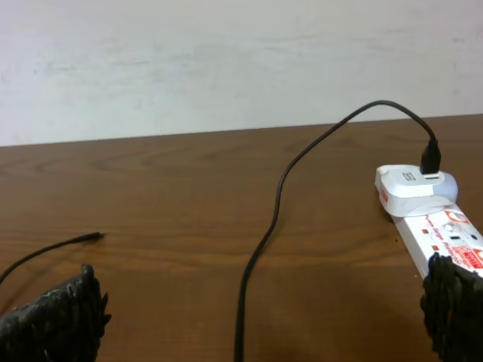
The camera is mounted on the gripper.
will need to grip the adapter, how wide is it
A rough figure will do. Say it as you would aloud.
Fifty-one millimetres

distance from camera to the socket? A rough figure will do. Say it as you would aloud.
Two hundred ninety-seven millimetres

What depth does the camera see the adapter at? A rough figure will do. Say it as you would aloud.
Three hundred seventeen millimetres

